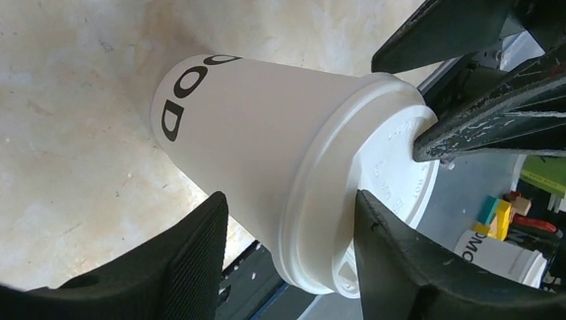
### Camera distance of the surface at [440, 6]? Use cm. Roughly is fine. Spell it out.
seventeen centimetres

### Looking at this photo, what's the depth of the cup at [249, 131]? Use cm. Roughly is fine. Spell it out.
sixteen centimetres

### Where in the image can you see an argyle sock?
not in frame

